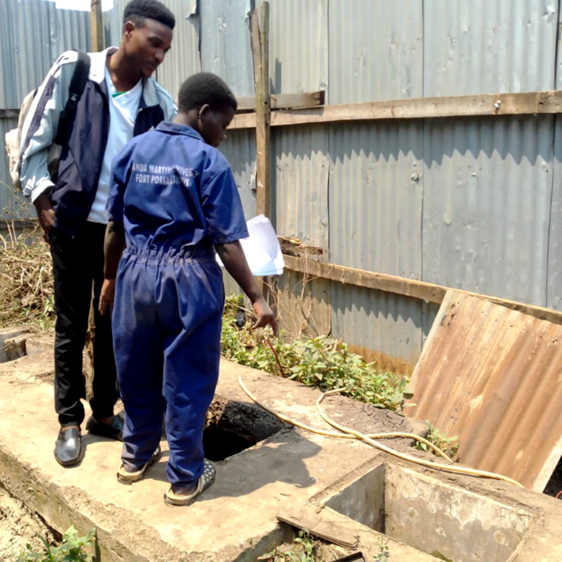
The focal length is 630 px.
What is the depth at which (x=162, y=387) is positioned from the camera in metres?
2.82

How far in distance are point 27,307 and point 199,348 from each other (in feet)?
16.4

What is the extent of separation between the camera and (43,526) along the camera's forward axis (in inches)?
124

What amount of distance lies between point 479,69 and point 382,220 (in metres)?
1.35

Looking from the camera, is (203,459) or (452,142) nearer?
(203,459)

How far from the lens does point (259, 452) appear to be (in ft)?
10.8

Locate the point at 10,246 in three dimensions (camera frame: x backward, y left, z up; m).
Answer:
(-7.98, 3.40, 0.44)

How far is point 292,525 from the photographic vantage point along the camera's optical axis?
260 centimetres

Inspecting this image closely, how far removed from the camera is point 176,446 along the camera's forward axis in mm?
2711

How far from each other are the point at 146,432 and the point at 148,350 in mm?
430

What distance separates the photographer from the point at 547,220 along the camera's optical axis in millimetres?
4051

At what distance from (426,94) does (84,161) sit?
2.62 m

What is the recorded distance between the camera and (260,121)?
19.3 ft

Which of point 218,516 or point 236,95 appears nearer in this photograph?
point 218,516

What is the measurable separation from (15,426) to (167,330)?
1.54 m

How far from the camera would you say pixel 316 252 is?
5.71 meters

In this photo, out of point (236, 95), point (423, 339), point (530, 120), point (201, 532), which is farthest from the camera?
point (236, 95)

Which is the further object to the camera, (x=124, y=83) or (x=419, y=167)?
(x=419, y=167)

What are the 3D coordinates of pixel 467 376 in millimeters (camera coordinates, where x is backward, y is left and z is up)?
(-4199, -1234, -634)

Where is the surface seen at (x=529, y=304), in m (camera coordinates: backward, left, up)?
(-4.21, -1.65, -0.16)

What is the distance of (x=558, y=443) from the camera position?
11.8 feet

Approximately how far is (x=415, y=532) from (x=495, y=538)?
1.38ft

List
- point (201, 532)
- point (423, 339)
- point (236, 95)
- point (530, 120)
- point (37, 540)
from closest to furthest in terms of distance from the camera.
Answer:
1. point (201, 532)
2. point (37, 540)
3. point (530, 120)
4. point (423, 339)
5. point (236, 95)
